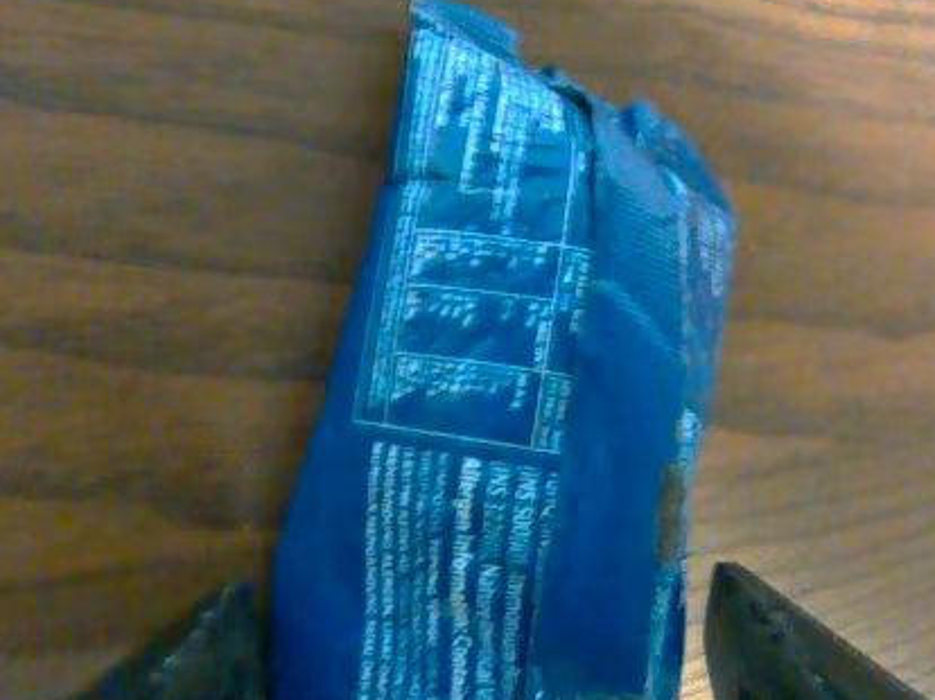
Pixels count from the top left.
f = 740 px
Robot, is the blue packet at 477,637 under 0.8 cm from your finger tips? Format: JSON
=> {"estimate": false}
